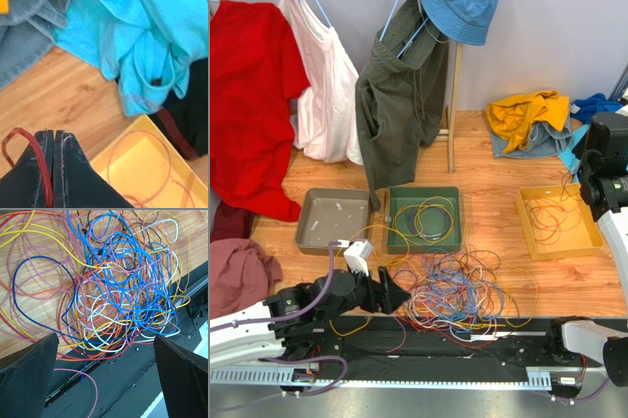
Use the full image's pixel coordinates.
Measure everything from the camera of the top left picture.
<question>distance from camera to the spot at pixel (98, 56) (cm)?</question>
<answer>51.4 centimetres</answer>
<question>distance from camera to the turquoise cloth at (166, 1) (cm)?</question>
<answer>41.0 centimetres</answer>
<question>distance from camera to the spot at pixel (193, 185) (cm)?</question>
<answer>43.5 centimetres</answer>
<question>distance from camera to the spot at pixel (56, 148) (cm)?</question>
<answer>12.4 centimetres</answer>
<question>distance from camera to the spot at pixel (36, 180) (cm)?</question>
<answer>10.0 centimetres</answer>
